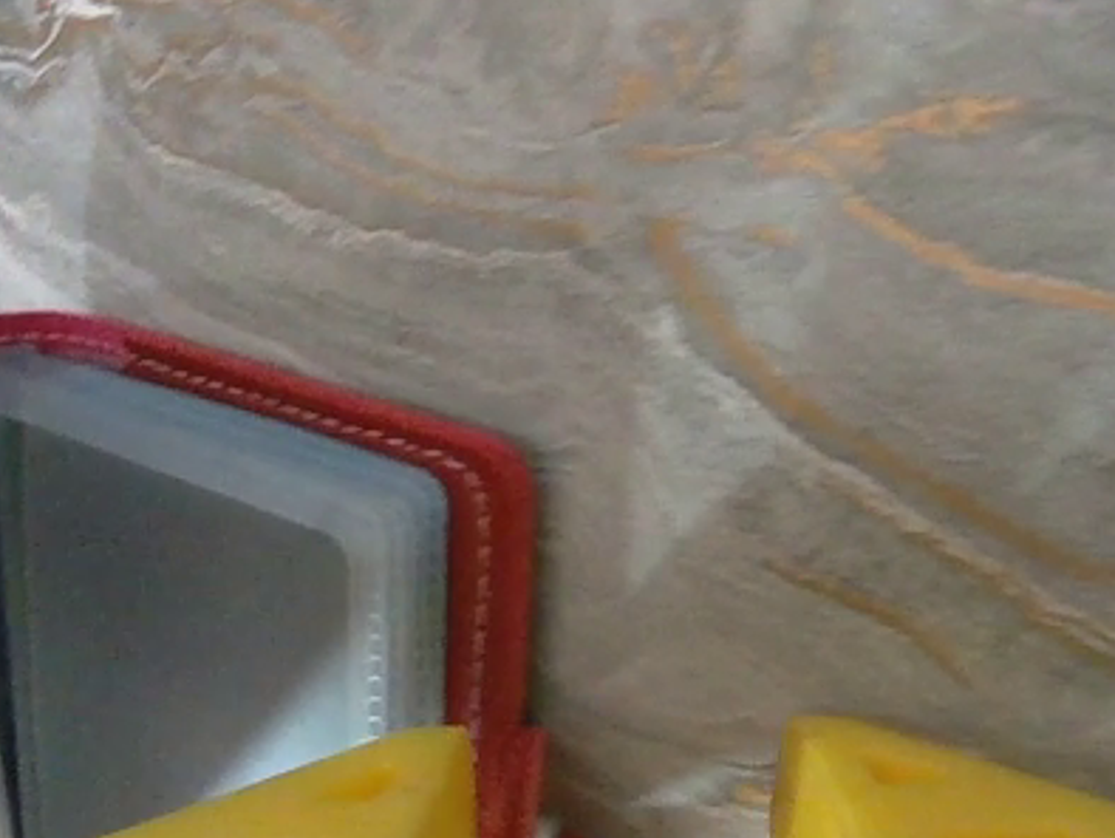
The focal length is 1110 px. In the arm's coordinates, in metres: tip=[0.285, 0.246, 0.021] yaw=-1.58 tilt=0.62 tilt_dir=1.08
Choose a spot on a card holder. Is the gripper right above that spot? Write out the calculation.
Card holder: pixel (490, 525)
Where the gripper would land: (680, 732)
Offset right in the picture ≈ -0.017 m
Offset up in the picture ≈ 0.019 m
Picture right, in the arm's axes = (cos(yaw), sin(yaw)) = (cos(-1.58), sin(-1.58)) = (-0.009, -1.000)
Picture up, in the arm's axes = (-sin(yaw), cos(yaw)) = (1.000, -0.009)
Move = offset right × picture right + offset up × picture up = -0.017 × (-0.009, -1.000) + 0.019 × (1.000, -0.009) = (0.019, 0.017) m
New position = tip + move = (0.285, 0.246) + (0.019, 0.017) = (0.304, 0.263) m
Distance to move = √(0.019² + 0.017²) = 0.025 m
Lined up (within 0.02 m)? 0.025 ≥ 0.02, so no
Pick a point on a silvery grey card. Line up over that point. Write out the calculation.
Silvery grey card: pixel (179, 638)
Where the gripper would land: (680, 732)
Offset right in the picture ≈ -0.054 m
Offset up in the picture ≈ 0.003 m
Picture right, in the arm's axes = (cos(yaw), sin(yaw)) = (cos(-1.58), sin(-1.58)) = (-0.009, -1.000)
Picture up, in the arm's axes = (-sin(yaw), cos(yaw)) = (1.000, -0.009)
Move = offset right × picture right + offset up × picture up = -0.054 × (-0.009, -1.000) + 0.003 × (1.000, -0.009) = (0.003, 0.054) m
New position = tip + move = (0.285, 0.246) + (0.003, 0.054) = (0.288, 0.300) m
Distance to move = √(0.003² + 0.054²) = 0.054 m
Already lined up (within 0.02 m)? 0.054 ≥ 0.02, so no
